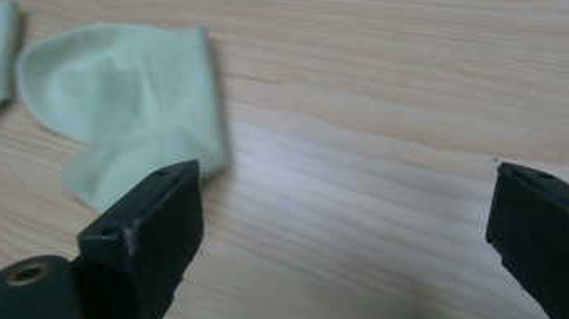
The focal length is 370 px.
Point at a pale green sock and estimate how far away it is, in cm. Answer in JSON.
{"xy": [116, 81], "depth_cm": 20.0}
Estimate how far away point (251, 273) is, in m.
0.136
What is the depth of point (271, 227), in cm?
14.4
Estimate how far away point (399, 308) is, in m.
0.123
